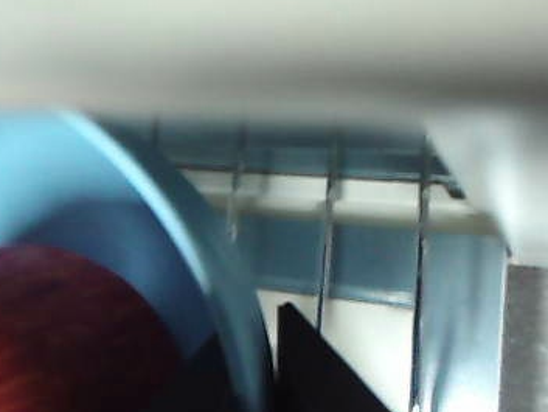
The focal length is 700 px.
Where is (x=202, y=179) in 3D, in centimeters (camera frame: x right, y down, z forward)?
(-2.1, -0.8, 20.2)

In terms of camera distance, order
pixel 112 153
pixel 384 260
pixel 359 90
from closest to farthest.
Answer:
1. pixel 112 153
2. pixel 359 90
3. pixel 384 260

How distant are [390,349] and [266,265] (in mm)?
42

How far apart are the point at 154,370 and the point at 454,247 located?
104 millimetres

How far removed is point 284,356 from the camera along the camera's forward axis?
4.04 inches

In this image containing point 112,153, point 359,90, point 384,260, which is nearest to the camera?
point 112,153

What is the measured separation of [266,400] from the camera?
0.098 m

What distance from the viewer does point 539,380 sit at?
20.8 cm

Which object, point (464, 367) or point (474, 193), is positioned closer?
point (474, 193)

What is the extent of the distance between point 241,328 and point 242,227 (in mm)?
108

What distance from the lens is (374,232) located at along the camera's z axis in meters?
0.191

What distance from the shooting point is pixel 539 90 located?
0.341 ft

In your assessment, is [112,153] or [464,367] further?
[464,367]

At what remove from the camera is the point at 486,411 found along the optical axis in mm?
204

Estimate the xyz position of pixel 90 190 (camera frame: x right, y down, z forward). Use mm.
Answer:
(-32, -3, 122)

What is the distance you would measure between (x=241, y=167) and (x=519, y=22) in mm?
108

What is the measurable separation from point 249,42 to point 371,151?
3.09 inches

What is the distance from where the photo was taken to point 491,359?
7.96 inches

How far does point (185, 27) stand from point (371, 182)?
0.278ft

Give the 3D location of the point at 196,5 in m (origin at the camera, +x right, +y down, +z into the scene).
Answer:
(-0.013, -0.035, 0.119)

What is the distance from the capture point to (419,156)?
186 mm

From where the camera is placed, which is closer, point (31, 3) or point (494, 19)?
point (494, 19)

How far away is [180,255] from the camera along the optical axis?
0.118 meters
